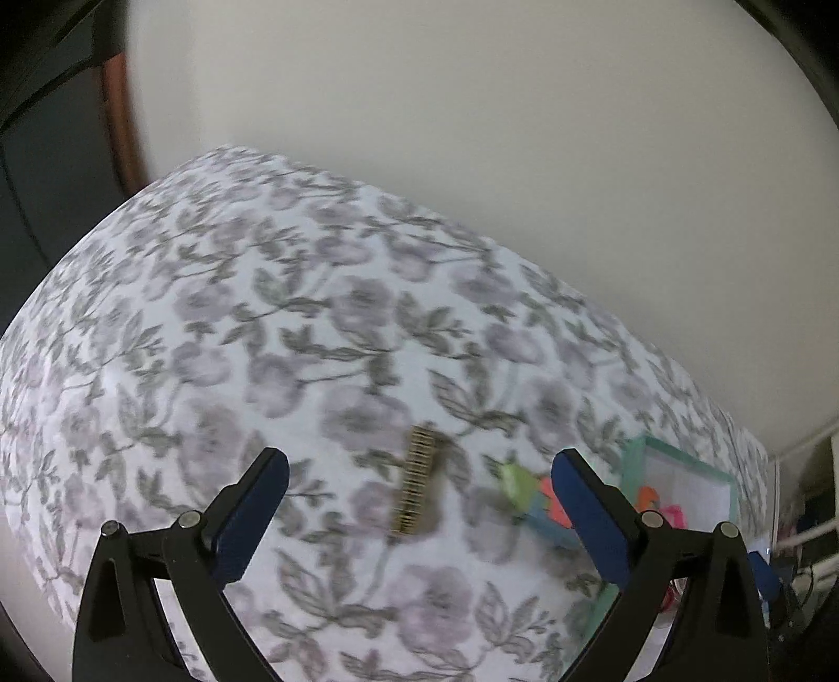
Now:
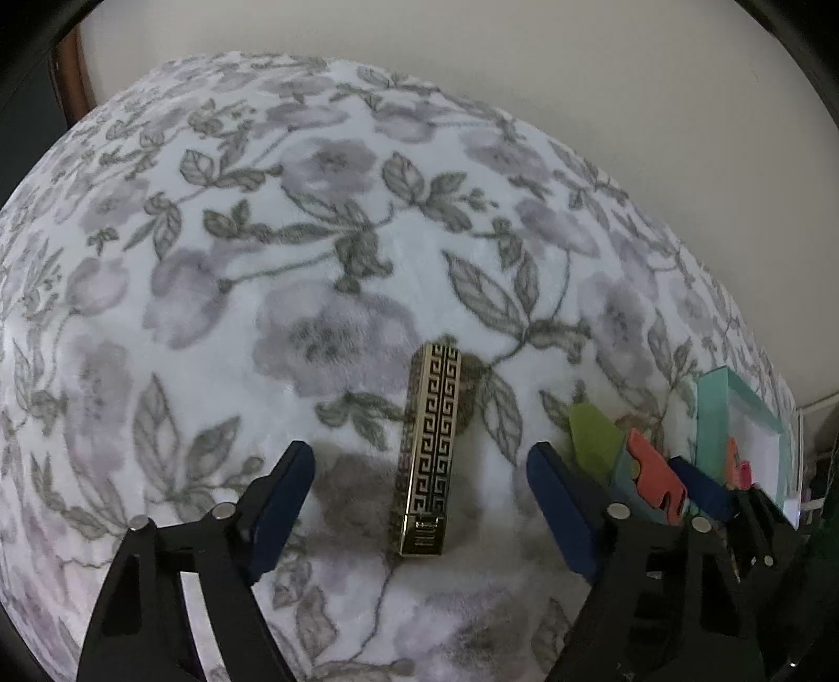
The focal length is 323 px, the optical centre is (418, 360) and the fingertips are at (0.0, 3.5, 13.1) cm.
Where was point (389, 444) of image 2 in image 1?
[392, 478]
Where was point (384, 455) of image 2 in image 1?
[389, 484]
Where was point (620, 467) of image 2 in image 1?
[533, 502]
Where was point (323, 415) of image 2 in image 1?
[358, 461]
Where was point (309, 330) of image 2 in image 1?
[351, 415]
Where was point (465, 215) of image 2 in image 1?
[446, 342]
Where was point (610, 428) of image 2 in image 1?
[529, 479]
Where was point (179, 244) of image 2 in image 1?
[266, 350]
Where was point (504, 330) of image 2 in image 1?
[463, 418]
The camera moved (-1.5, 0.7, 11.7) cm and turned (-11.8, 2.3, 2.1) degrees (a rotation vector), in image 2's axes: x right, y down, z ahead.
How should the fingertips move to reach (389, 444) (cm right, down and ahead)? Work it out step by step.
In image 1: (392, 478)
Lens distortion: too large to triangulate
Depth ≈ 12.8 cm
Right of the camera = (x - centre x) · depth / focal length = (389 - 418) · 12.8 / 323 = -1.1 cm
Down from the camera = (y - centre y) · depth / focal length = (444 - 360) · 12.8 / 323 = 3.3 cm
From the fingertips = (right, down, depth) - fingertips = (-1.1, 3.3, 12.8) - (0.0, 3.5, 13.1) = (-1.1, -0.2, -0.3) cm
Between the fingers? yes
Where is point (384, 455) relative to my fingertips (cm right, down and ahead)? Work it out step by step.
In image 1: (389, 484)
Lens distortion: too large to triangulate
Depth ≈ 12.6 cm
Right of the camera = (x - centre x) · depth / focal length = (384 - 418) · 12.6 / 323 = -1.3 cm
Down from the camera = (y - centre y) · depth / focal length = (455 - 360) · 12.6 / 323 = 3.7 cm
From the fingertips = (right, down, depth) - fingertips = (-1.3, 3.7, 12.6) - (0.0, 3.5, 13.1) = (-1.3, 0.2, -0.5) cm
Between the fingers? yes
